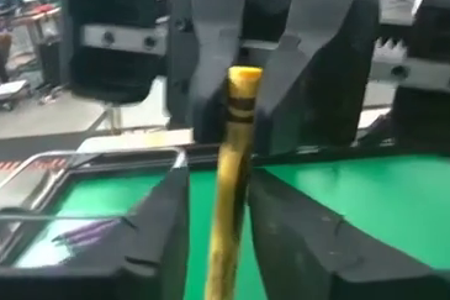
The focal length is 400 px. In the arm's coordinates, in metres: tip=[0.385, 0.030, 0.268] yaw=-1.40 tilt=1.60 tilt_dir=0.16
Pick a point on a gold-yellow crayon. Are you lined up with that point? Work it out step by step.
Gold-yellow crayon: pixel (226, 198)
Going straight down, the gripper lands at: (220, 185)
Gap right in the image ≈ 0.000 m
Gap up in the image ≈ -0.005 m
Image right, in the arm's axes = (cos(yaw), sin(yaw)) = (cos(-1.40), sin(-1.40)) = (0.170, -0.985)
Image up, in the arm's axes = (-sin(yaw), cos(yaw)) = (0.985, 0.170)
Move = gap right * image right + gap up * image up = 0.000 * (0.170, -0.985) + (-0.005) * (0.985, 0.170) = (-0.005, -0.001) m
Goal = tip + move = (0.385, 0.030) + (-0.005, -0.001) = (0.380, 0.029) m
Length of the move = sqrt((-0.005)^2 + (-0.001)^2) = 0.005 m
Lined up (within 0.02 m)? 0.005 < 0.02, so yes
